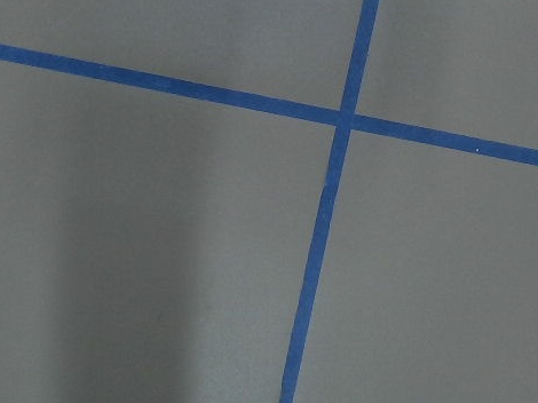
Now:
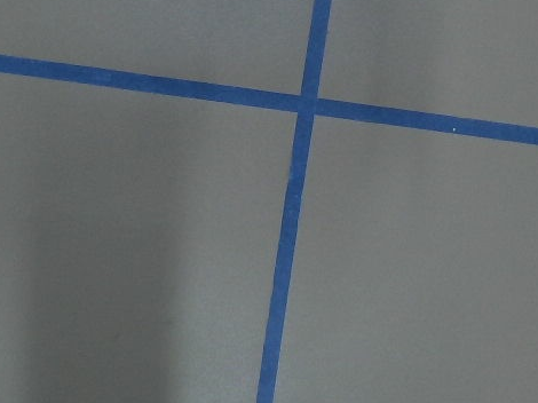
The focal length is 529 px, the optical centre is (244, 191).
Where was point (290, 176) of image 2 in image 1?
[325, 183]
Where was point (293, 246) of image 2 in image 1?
[324, 246]
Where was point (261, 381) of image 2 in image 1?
[287, 366]
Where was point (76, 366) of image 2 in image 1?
[122, 341]
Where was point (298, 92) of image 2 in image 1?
[337, 107]
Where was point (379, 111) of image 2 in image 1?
[410, 129]
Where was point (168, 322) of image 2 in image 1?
[207, 306]
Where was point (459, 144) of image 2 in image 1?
[481, 164]
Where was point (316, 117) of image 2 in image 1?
[352, 131]
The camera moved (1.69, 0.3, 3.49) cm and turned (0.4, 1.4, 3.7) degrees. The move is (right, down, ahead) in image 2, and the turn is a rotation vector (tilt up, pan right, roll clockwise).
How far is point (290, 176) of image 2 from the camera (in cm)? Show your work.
Match in image 1: (325, 183)
Lens distortion: small
Without the rotation = (325, 183) rotated by (-0.4, -1.4, -3.7) degrees = (311, 182)
Shift in x = 311 - 290 = 21 px
Pixels from centre = 311 - 244 = 67 px
Depth = (focal length * move right - pixels from centre * move ahead) / shift = (529 * 1.69 - 67 * 3.49) / 21 = (894.01 - 233.83) / 21 = 660.18 / 21 = 31.4 cm
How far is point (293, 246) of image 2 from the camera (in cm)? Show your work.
Match in image 1: (324, 246)
Lens distortion: small
Without the rotation = (324, 246) rotated by (-0.4, -1.4, -3.7) degrees = (314, 245)
Shift in x = 314 - 293 = 21 px
Pixels from centre = 314 - 244 = 70 px
Depth = (focal length * move right - pixels from centre * move ahead) / shift = (529 * 1.69 - 70 * 3.49) / 21 = (894.01 - 244.3) / 21 = 649.71 / 21 = 30.9 cm
